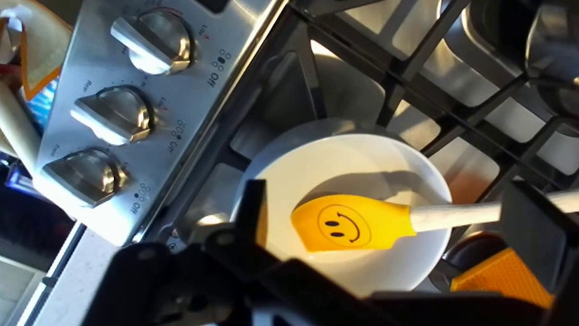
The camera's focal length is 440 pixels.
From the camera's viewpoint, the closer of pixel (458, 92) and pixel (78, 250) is pixel (458, 92).
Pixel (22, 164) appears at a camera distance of 1118 mm.
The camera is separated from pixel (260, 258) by 108 mm.
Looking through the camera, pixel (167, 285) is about 104 mm away.
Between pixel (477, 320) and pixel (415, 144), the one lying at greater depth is pixel (415, 144).
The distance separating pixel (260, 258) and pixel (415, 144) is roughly 333 mm.
